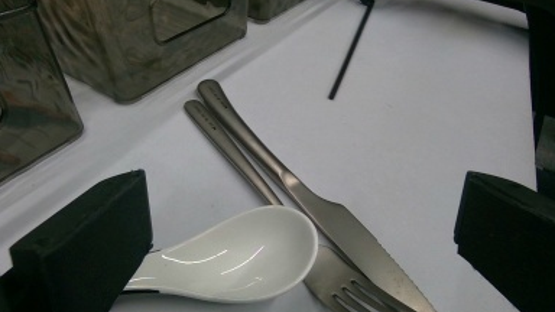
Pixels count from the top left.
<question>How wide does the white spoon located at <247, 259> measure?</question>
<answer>Best guess: 3.5 cm.</answer>
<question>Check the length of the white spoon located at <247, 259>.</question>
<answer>That's around 6.5 cm.</answer>
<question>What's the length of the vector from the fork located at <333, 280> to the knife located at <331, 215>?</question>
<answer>roughly 3.6 cm</answer>
